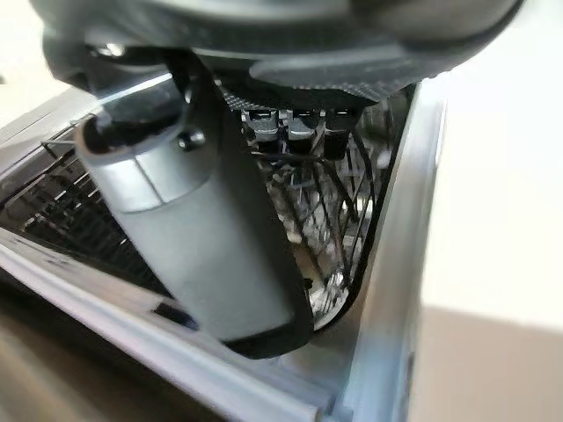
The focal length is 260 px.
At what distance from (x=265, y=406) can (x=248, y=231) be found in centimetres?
5.0

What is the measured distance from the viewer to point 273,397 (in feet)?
0.245

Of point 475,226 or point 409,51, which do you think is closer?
point 409,51

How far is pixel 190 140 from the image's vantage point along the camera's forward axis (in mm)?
55

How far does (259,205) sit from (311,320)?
0.043 m

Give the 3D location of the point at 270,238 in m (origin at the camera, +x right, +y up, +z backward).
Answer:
(-0.003, -0.006, -0.074)

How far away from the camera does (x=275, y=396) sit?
7.5 centimetres

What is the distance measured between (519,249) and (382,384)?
6.2cm

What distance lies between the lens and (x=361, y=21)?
0.153 feet

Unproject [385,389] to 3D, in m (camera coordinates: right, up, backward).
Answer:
(0.028, -0.047, -0.071)

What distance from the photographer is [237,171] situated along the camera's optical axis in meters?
0.065

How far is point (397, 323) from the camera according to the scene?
0.269 feet

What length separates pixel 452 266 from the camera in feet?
0.285

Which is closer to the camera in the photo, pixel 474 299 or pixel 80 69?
pixel 80 69

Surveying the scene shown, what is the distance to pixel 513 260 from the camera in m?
0.083
